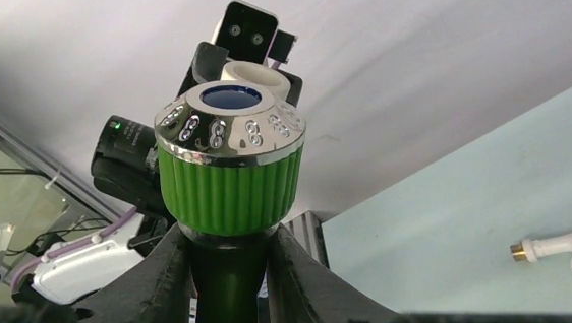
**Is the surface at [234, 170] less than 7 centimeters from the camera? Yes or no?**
No.

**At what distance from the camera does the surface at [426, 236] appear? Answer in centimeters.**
66.2 centimeters.

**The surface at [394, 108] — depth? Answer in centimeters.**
74.1 centimeters.

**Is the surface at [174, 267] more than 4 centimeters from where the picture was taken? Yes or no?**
Yes.

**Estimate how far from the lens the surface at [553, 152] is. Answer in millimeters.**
629 millimeters.

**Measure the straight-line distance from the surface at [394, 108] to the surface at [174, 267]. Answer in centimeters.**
68.1 centimeters.

